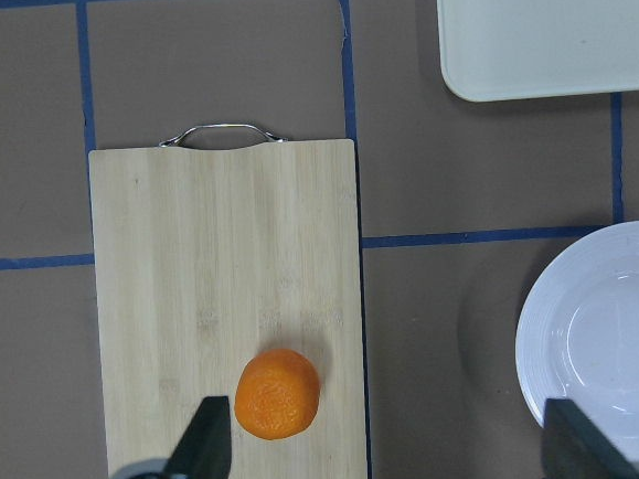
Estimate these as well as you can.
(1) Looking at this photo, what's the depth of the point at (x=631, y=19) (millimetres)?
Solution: Roughly 453mm.
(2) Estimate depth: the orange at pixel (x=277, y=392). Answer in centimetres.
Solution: Roughly 40.5cm.
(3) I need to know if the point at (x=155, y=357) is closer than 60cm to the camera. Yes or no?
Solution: Yes.
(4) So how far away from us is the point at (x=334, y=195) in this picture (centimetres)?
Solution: Roughly 46.2cm.
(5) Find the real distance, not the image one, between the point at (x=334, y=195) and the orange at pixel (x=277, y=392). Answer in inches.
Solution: Roughly 7.0in.
